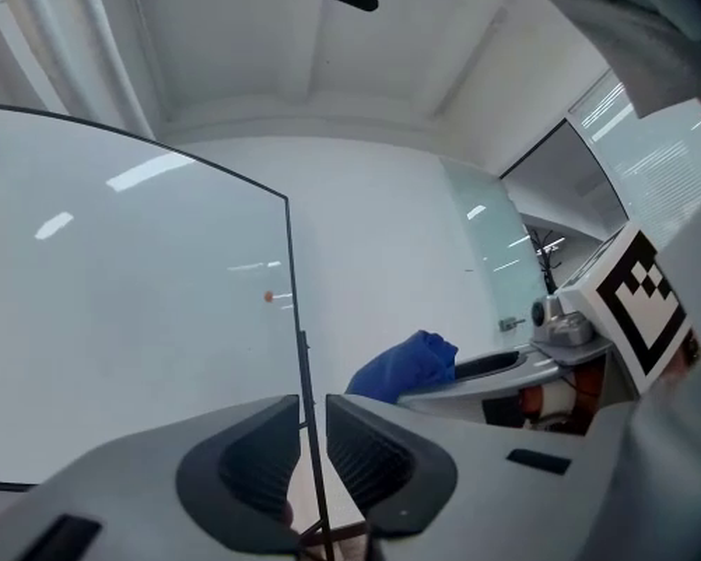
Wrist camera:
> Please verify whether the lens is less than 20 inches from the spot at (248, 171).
Nope
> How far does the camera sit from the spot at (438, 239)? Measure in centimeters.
About 144.7 centimeters
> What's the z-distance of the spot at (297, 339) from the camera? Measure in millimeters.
About 709 millimeters
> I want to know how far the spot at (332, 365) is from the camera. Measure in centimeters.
About 98.1 centimeters
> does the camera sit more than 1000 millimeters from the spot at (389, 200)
Yep
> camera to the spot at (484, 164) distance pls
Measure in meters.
About 2.178 meters
